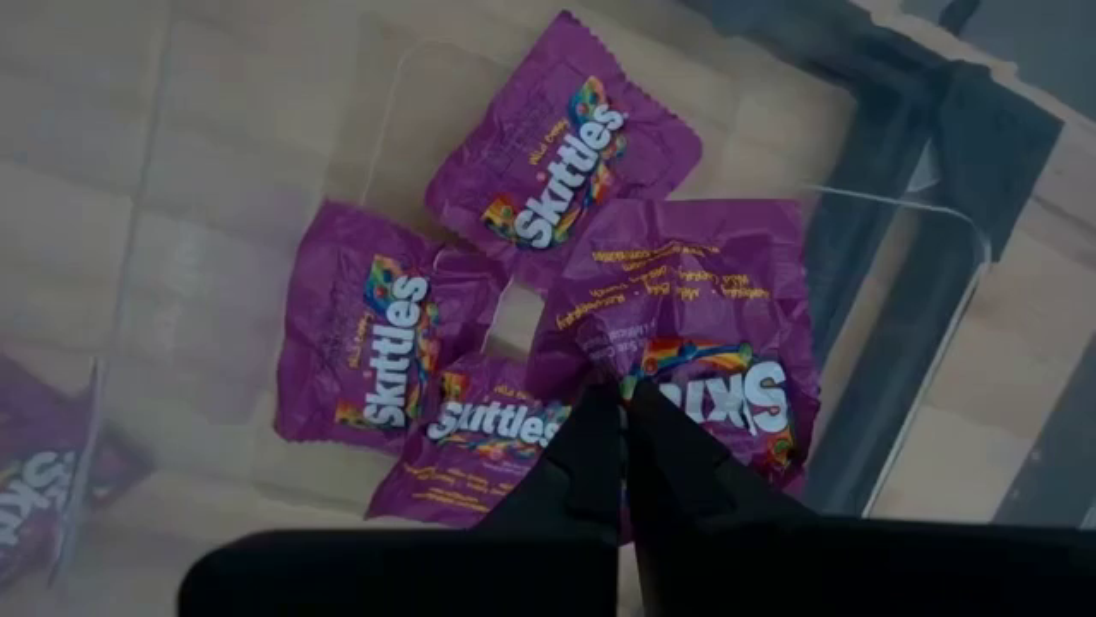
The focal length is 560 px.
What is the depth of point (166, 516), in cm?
20.3
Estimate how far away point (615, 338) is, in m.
0.104
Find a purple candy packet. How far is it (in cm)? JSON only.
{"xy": [675, 307], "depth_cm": 10.9}
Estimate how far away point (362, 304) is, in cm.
18.8
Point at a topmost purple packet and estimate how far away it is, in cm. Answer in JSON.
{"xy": [576, 144], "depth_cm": 19.3}
